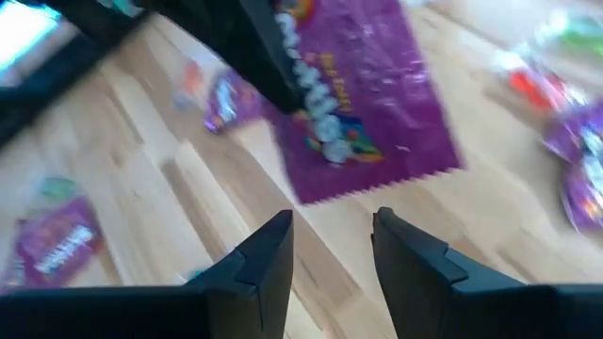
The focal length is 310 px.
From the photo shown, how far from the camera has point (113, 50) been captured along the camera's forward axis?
1.425ft

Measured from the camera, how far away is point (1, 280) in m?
0.34

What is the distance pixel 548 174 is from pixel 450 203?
0.07m

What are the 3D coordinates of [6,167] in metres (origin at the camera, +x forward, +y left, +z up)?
(0.417, 0.410, 0.004)

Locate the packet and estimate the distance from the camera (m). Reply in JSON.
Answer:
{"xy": [363, 94], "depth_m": 0.104}

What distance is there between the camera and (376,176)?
0.348ft

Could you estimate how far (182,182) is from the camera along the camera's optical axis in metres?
0.32

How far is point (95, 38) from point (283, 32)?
1.429ft

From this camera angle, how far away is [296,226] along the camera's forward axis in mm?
262

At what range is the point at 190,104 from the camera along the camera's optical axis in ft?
1.15

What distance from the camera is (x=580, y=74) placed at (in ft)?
0.77

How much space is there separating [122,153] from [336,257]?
0.917 feet

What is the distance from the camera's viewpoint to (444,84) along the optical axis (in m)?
0.27

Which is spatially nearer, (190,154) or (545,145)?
(545,145)

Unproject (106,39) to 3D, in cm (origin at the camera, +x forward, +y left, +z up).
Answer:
(42.4, 27.6, 18.3)

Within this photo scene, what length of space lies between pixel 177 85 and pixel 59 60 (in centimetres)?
20.8

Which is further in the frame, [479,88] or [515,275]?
[479,88]
